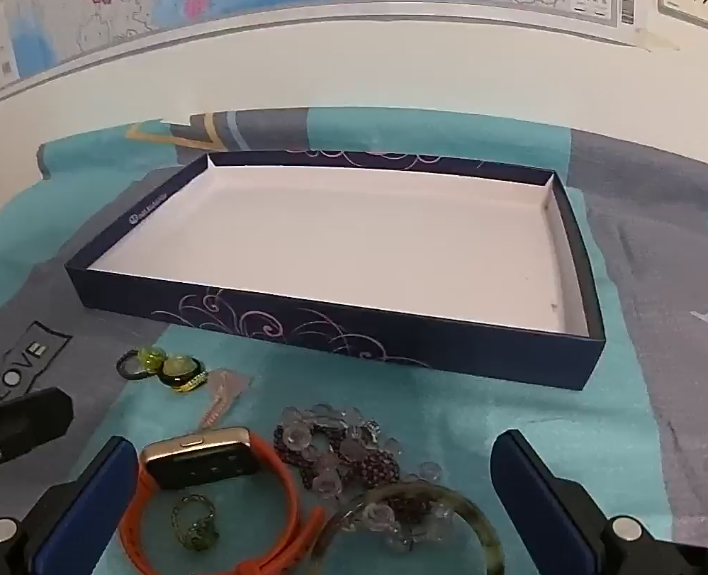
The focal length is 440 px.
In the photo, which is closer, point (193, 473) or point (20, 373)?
point (193, 473)

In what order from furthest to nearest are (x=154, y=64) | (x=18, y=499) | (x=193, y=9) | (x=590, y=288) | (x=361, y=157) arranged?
(x=154, y=64) > (x=193, y=9) > (x=361, y=157) > (x=590, y=288) > (x=18, y=499)

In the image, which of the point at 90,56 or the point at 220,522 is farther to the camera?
the point at 90,56

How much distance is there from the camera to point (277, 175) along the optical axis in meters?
0.361

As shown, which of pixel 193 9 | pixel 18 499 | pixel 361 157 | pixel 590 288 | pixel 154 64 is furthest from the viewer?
pixel 154 64

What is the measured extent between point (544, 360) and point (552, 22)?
0.320m

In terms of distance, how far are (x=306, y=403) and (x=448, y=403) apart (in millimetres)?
62

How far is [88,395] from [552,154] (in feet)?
1.340

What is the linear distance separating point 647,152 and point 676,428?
30.0cm

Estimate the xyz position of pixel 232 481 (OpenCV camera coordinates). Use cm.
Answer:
(-4.7, 7.5, 15.3)

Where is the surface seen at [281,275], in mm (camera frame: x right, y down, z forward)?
(-43, -7, 259)

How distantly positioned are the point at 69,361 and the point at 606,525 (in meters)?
0.256

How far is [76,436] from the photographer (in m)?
0.167

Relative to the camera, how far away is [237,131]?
43.7 cm

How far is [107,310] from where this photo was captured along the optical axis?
241mm

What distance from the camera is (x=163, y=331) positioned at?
0.738 feet

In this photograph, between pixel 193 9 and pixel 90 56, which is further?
pixel 90 56

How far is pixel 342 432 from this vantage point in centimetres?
16.2

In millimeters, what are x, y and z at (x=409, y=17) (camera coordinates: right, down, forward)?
(57, -251, 347)

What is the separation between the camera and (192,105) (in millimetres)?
450

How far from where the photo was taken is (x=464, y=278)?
248 mm

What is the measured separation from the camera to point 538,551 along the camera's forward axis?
76mm

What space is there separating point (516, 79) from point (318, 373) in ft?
1.081
